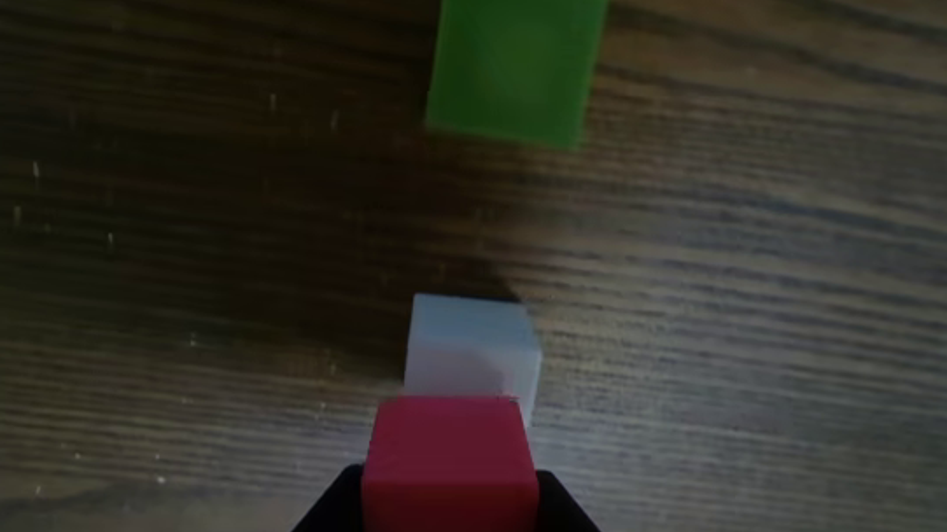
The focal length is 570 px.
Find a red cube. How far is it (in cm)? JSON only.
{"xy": [452, 483], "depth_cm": 7.9}
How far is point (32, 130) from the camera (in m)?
0.12
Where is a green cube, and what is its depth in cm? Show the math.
Position in the image: (519, 58)
Edges: (436, 43), (594, 65)
Apparent span = √((594 - 436)² + (65 - 43)²) = 160 px
Physical span ≈ 2.6 cm
Depth = focal length · physical span / apparent span = 570 · 2.6 / 160 = 9.3 cm
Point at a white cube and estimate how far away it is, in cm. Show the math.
Position in the image: (475, 350)
Edges: (408, 348), (539, 367)
Apparent span = √((539 - 408)² + (367 - 348)²) = 132 px
Physical span ≈ 2.6 cm
Depth = focal length · physical span / apparent span = 570 · 2.6 / 132 = 11.2 cm
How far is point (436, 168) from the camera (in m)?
0.12
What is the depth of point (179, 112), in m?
0.12
